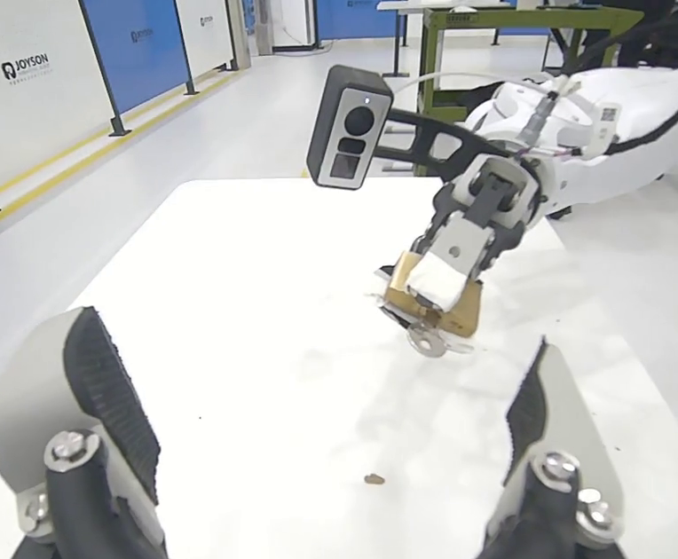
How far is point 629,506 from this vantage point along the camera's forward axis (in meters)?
0.27

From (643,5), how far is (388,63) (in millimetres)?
3646

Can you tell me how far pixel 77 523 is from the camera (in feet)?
0.21

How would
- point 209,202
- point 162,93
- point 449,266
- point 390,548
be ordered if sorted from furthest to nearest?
1. point 162,93
2. point 209,202
3. point 390,548
4. point 449,266

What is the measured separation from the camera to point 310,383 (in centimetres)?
37.0

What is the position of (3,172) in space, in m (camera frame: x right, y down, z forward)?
(-1.875, -0.606, 2.327)

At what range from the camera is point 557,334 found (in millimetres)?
413

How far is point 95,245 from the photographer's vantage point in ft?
6.37

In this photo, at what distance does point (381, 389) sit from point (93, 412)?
303mm

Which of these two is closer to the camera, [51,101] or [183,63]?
[51,101]

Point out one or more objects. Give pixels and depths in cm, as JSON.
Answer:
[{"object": "key", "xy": [432, 342], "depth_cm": 20.4}, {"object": "lock", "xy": [466, 305], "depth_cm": 19.8}]

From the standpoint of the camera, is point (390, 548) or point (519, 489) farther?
point (390, 548)

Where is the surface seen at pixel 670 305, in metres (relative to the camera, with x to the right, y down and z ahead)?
(1.158, 0.088, 1.458)

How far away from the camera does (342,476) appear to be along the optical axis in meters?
0.29

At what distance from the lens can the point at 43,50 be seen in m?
2.52

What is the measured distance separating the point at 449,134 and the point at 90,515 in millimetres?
288

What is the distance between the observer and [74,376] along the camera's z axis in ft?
0.27

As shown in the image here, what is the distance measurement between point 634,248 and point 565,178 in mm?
1801
